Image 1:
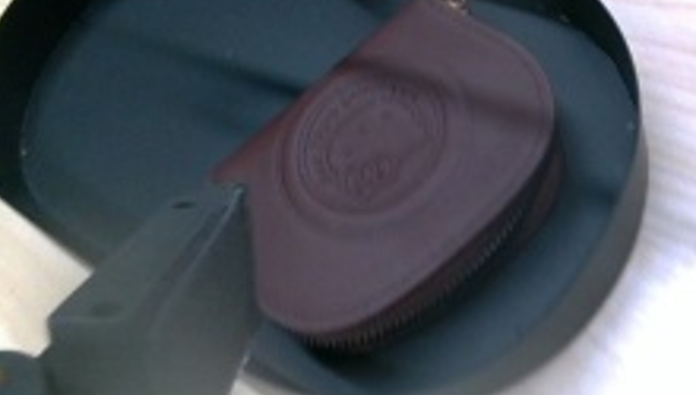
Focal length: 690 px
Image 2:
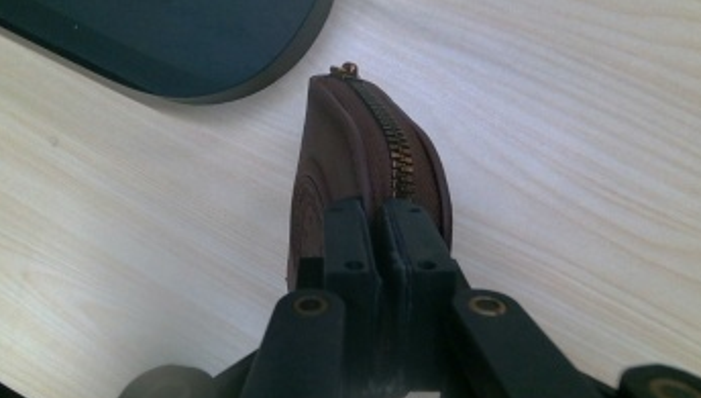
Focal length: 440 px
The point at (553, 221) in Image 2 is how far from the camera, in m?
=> 0.236
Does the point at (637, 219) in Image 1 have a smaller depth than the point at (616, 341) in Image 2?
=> yes
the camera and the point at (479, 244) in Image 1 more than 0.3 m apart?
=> no
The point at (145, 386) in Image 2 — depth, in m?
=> 0.055
